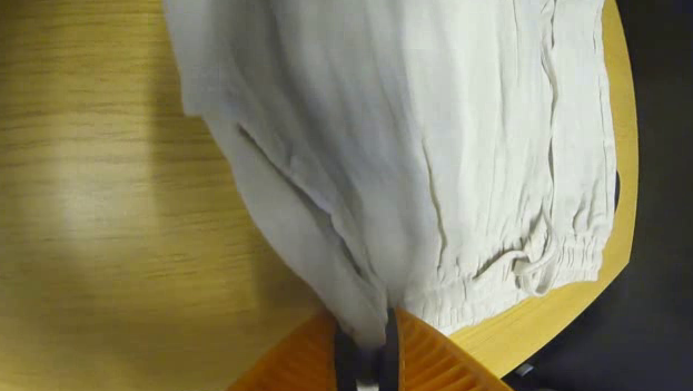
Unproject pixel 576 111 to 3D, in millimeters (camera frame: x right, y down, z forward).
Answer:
(169, -65, 216)

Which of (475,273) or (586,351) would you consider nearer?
(475,273)

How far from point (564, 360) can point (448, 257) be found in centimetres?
42.9

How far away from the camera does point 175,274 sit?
0.113m

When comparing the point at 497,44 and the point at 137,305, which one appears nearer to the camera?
the point at 137,305

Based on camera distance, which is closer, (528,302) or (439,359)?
(439,359)

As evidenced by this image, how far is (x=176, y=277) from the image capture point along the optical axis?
0.372 ft

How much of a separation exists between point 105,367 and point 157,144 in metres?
0.101

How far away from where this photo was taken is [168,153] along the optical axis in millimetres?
110

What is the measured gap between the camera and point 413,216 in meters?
0.146

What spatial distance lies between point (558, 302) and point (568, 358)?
0.870 feet

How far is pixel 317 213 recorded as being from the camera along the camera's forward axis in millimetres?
125

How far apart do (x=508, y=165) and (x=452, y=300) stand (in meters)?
0.085

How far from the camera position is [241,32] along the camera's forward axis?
0.354 ft

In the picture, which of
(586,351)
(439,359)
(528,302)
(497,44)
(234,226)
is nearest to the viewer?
(439,359)

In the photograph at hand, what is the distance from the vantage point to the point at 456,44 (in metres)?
0.150

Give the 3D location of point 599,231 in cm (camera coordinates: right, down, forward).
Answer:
(20.1, 3.9, 23.4)

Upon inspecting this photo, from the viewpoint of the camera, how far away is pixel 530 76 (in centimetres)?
18.1

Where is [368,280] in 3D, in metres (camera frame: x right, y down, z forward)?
(0.008, 0.037, 0.135)

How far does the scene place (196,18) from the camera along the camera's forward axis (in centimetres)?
10.0

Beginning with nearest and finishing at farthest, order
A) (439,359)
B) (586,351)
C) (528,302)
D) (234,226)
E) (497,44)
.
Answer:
(439,359) < (234,226) < (497,44) < (528,302) < (586,351)

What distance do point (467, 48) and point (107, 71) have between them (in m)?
0.158

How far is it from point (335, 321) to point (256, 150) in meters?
0.076
